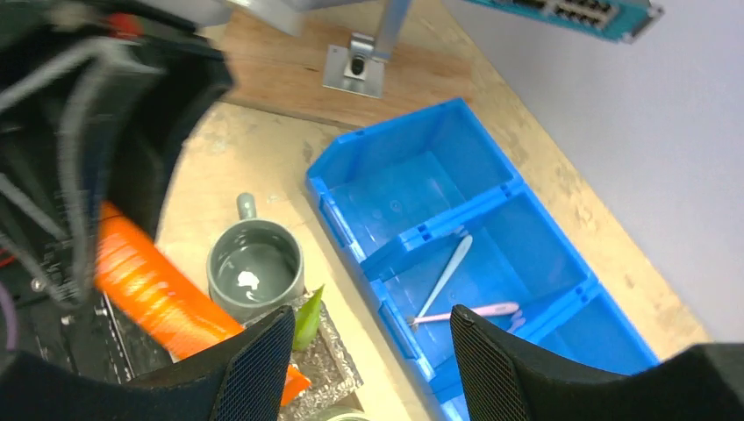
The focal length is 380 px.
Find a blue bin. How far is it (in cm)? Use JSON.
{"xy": [417, 184], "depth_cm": 59.2}
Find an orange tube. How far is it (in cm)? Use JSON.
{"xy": [140, 280], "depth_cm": 17.3}
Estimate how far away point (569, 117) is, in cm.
68.1
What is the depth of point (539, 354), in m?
0.088
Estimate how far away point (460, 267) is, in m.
0.547
